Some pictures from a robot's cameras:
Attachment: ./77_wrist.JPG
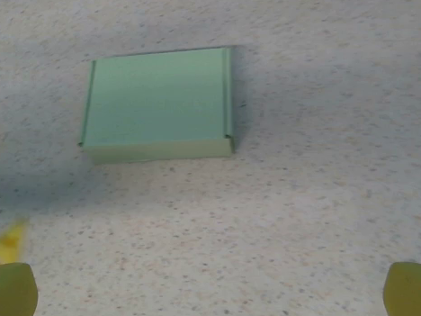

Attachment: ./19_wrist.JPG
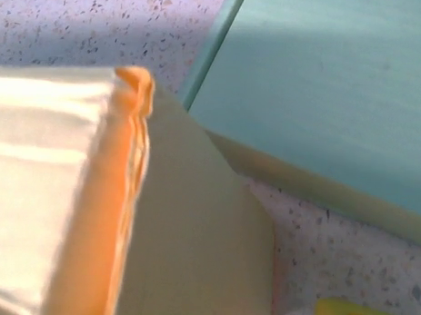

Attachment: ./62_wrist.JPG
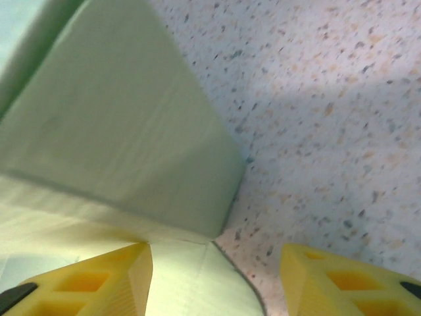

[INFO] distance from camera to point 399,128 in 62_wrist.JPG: 0.106 meters
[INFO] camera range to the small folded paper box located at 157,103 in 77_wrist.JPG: 0.345 meters
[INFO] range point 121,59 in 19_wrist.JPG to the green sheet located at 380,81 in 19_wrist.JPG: 0.131 meters
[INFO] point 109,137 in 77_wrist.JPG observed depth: 0.339 meters
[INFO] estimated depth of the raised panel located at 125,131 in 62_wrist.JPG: 0.058 meters
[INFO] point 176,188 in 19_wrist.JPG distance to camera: 0.063 meters
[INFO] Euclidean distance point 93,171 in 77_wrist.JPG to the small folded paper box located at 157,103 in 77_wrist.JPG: 0.104 meters
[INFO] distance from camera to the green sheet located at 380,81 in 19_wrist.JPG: 0.096 meters
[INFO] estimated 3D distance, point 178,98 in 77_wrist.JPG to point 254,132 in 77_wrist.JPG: 0.087 meters
